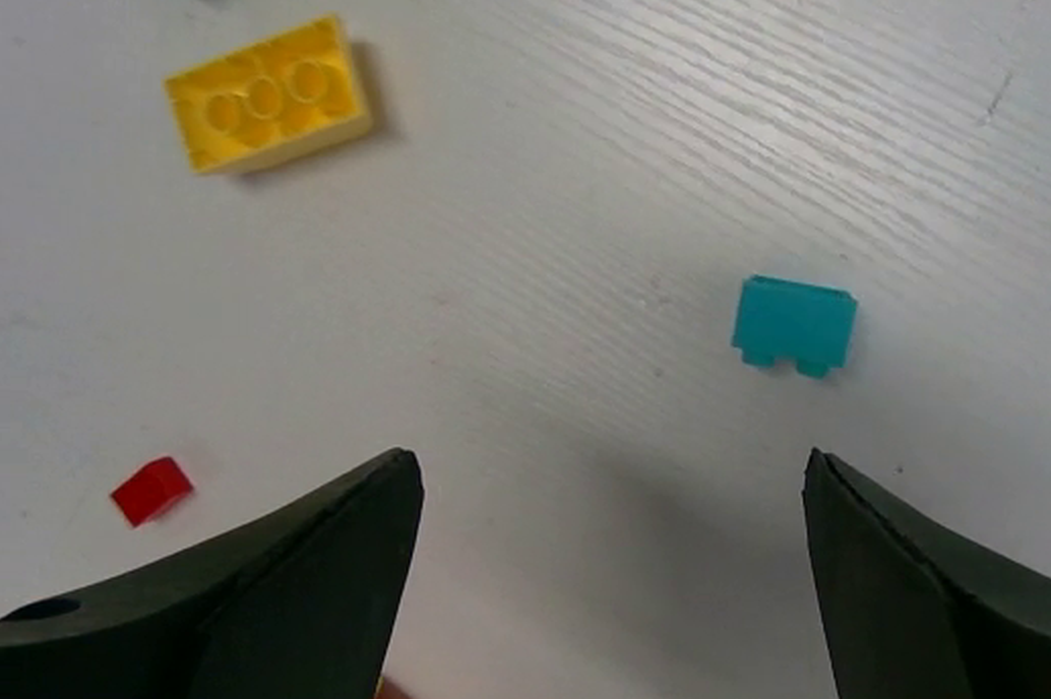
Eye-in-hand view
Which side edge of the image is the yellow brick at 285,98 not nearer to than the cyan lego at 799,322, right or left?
Right
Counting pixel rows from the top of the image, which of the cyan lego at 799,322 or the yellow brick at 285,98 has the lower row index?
The yellow brick
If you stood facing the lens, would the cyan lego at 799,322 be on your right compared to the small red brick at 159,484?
No
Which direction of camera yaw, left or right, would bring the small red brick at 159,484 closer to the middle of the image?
Left
